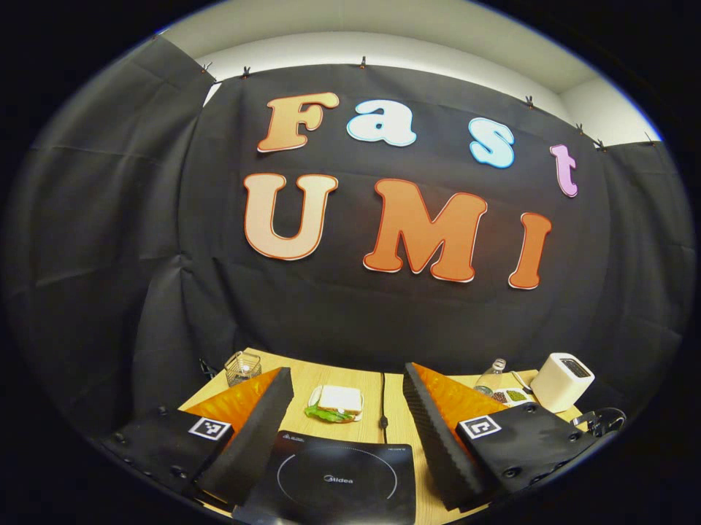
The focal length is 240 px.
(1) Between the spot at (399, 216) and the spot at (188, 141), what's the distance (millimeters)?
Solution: roughly 850 millimetres
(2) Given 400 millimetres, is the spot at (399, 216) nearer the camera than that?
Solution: no
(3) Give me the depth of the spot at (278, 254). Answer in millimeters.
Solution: roughly 710 millimetres
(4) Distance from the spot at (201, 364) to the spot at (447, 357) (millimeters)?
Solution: roughly 946 millimetres
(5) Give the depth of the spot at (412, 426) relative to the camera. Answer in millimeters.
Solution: roughly 419 millimetres
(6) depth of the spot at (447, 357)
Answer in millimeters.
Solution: roughly 702 millimetres
